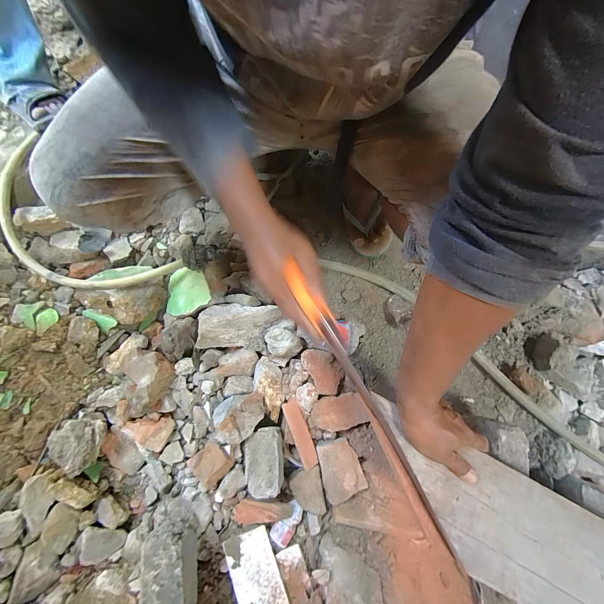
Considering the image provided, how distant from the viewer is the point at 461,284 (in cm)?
24.5

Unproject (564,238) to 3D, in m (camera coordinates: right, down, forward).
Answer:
(0.183, -0.044, 0.191)

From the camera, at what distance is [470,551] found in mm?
351

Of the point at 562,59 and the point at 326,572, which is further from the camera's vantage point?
the point at 326,572

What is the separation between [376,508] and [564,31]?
2.157 feet

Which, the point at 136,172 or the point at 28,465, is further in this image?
the point at 28,465

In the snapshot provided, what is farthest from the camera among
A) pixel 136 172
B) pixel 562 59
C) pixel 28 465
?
pixel 28 465

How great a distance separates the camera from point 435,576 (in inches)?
19.94

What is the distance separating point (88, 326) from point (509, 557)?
0.863m

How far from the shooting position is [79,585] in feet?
1.694

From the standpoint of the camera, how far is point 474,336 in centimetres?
26.4

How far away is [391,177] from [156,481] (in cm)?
70.6

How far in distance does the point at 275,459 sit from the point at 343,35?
1.912 feet

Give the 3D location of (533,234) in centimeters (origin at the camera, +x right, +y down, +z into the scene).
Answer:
(16.9, -4.9, 19.9)

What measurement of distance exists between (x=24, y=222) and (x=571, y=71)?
103.4cm

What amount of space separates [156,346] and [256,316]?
0.263 metres

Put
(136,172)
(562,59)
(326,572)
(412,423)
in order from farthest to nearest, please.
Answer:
(326,572) > (136,172) > (412,423) > (562,59)

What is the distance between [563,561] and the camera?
1.172ft

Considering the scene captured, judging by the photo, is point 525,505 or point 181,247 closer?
point 525,505

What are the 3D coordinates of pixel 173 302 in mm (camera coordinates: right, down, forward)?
(-316, 1, 676)

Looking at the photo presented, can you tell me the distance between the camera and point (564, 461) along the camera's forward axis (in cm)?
54.9

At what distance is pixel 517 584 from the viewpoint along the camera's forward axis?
35.2 cm

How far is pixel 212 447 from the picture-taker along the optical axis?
1.823 ft
